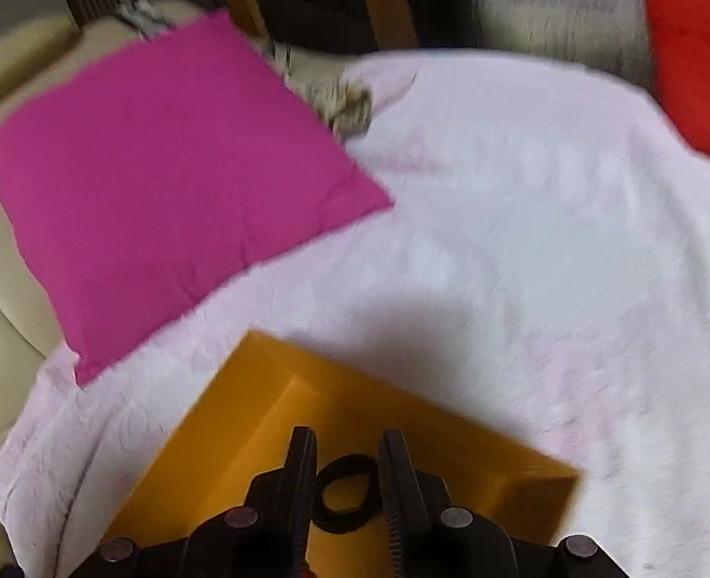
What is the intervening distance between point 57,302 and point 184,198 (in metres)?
0.171

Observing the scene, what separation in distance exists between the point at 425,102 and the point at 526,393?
398 millimetres

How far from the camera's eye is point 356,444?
23.5cm

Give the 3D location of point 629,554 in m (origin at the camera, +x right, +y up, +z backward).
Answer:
(0.150, -0.135, -0.149)

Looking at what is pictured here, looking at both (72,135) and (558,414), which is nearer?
(558,414)

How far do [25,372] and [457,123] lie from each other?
608mm

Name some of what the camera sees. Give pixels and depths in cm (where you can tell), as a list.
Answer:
- tray [229,416]: 24.2 cm
- black ring band [346,493]

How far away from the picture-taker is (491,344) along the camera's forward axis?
27.1cm

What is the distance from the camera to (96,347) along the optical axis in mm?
356

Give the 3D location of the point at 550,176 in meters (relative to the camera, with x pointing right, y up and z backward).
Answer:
(0.212, 0.127, -0.402)

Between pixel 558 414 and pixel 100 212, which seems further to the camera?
pixel 100 212

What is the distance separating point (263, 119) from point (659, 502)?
0.473m

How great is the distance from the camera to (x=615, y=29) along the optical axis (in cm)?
59.9

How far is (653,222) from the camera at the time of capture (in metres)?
0.317

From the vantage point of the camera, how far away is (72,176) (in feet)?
1.128

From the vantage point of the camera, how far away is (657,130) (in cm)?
37.4

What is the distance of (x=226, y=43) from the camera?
43.6 centimetres
